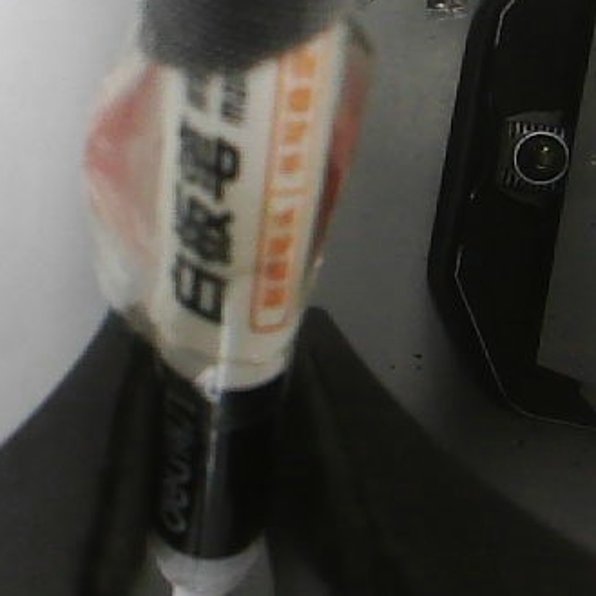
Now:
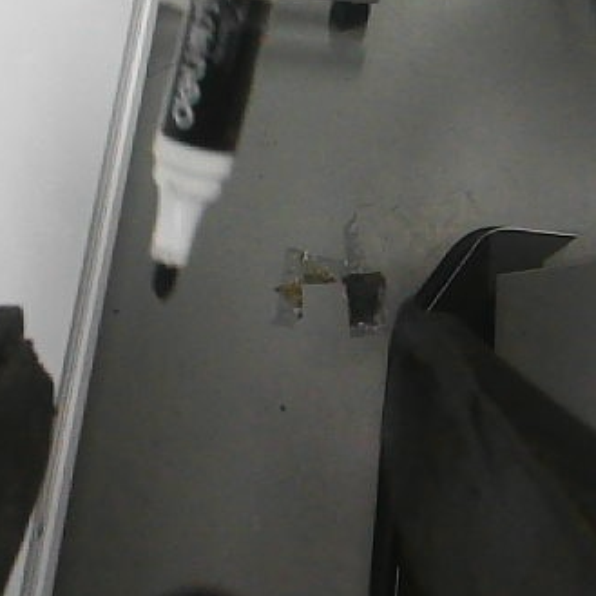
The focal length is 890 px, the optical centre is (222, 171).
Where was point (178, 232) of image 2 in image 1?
moved
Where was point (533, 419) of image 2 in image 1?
on the gripper
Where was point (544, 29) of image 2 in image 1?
out of view
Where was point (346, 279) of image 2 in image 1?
out of view
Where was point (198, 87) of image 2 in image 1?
moved
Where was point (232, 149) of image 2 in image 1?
moved
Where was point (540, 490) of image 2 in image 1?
on the gripper
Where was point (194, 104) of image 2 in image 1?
moved
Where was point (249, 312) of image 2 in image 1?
out of view
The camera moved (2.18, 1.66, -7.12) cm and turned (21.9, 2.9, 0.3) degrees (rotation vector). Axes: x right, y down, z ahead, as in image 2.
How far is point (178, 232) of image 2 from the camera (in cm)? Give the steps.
Match in image 1: it moved, so can't triangulate
Estimated depth: about 16.9 cm
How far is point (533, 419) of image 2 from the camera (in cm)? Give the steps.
Match in image 1: it moves with the camera, so can't triangulate
Estimated depth: about 9.0 cm
